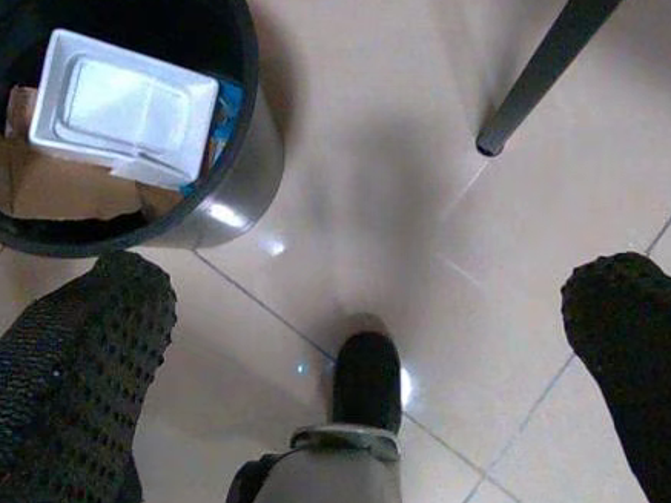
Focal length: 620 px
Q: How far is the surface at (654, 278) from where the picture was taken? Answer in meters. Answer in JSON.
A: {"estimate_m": 0.089}
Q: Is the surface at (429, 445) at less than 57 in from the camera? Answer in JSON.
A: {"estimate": true}
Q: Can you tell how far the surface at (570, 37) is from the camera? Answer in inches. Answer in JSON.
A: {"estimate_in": 14.4}
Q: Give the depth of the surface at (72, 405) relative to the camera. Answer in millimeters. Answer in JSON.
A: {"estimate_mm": 69}
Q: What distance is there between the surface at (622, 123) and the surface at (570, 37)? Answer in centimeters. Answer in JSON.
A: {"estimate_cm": 28.8}
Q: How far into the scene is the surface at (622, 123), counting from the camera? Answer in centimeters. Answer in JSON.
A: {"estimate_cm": 61.5}
